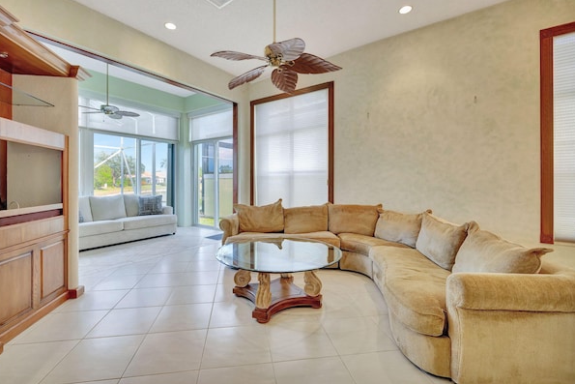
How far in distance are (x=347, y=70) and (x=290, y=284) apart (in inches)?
138

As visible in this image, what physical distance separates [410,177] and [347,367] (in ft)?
9.22

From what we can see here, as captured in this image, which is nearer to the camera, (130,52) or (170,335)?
(170,335)

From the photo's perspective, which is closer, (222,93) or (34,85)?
(34,85)

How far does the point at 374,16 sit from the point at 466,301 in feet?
11.1

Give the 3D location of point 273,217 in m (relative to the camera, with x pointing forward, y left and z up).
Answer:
(4.07, 0.23, -0.40)

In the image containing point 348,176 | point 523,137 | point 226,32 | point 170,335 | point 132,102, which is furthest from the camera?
point 132,102

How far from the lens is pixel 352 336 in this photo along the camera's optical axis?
2.00 metres

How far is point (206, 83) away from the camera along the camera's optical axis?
14.7 ft

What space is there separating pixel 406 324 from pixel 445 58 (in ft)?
11.1

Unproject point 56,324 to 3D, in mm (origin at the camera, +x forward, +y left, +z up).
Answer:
(2063, 1936, -1107)

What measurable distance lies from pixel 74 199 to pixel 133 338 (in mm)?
1638

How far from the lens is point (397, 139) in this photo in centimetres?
379

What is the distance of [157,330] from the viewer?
201 cm

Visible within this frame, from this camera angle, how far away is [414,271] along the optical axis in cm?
229

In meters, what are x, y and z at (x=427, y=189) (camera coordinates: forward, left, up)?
(3.58, -1.94, 0.04)

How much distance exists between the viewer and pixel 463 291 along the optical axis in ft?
4.90

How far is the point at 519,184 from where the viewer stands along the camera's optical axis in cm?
298

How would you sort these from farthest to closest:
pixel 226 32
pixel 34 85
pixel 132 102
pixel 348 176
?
1. pixel 132 102
2. pixel 348 176
3. pixel 226 32
4. pixel 34 85

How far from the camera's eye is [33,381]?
4.79ft

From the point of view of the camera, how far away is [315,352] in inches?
70.1

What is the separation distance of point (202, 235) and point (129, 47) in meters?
3.85

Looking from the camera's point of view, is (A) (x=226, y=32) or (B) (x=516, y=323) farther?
(A) (x=226, y=32)
